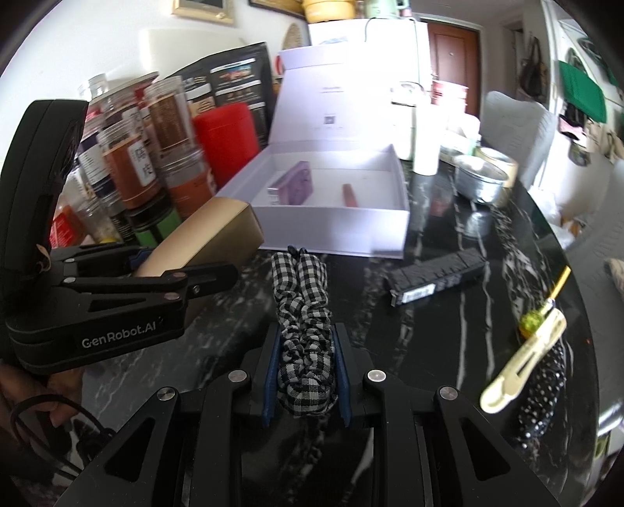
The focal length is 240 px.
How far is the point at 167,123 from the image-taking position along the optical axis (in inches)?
9.52

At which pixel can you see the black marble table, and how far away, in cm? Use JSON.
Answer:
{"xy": [449, 332], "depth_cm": 17.4}

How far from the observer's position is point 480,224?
0.869ft

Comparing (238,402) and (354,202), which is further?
(354,202)

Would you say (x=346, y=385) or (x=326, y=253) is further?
(x=326, y=253)

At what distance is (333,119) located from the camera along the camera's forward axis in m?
0.369

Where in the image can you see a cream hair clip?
[523,367]

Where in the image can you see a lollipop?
(532, 320)

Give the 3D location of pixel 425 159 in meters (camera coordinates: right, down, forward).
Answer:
(0.210, -0.189, 0.358)

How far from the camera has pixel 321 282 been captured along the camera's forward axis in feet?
0.435

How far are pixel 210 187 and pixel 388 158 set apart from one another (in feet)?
0.964

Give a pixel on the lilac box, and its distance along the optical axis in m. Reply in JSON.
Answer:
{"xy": [332, 230], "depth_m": 0.237}

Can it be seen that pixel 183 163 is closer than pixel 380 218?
No

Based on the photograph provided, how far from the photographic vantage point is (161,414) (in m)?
0.052

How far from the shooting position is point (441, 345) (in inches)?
6.60

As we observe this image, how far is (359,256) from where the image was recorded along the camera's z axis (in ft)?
0.821

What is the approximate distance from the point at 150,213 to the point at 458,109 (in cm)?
60.9

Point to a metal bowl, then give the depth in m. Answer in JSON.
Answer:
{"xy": [482, 181], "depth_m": 0.260}

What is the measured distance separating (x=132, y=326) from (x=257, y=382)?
0.054m

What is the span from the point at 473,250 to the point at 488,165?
8.64 inches

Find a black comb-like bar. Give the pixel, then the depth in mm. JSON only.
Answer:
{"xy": [437, 275], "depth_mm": 195}

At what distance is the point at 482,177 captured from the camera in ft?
0.835

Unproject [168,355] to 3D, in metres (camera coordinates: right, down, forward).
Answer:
(-0.131, 0.085, 0.190)
